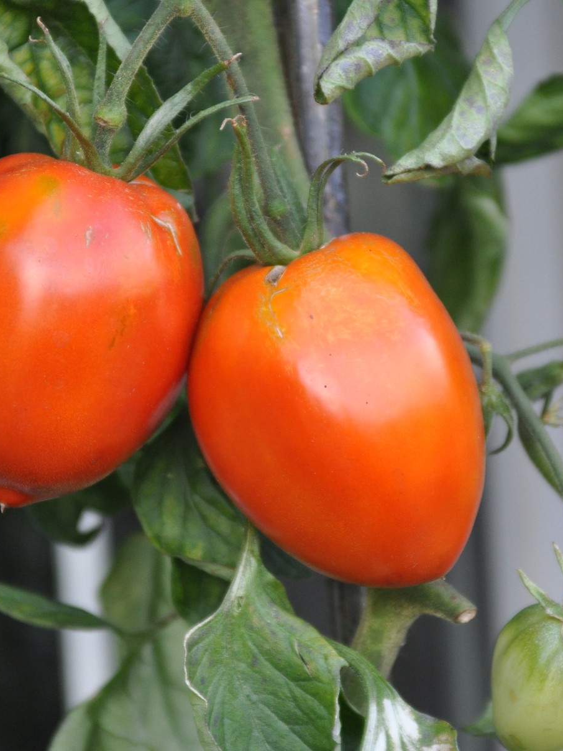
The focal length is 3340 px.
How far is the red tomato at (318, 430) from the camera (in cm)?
69.0
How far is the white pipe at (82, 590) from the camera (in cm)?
176.3
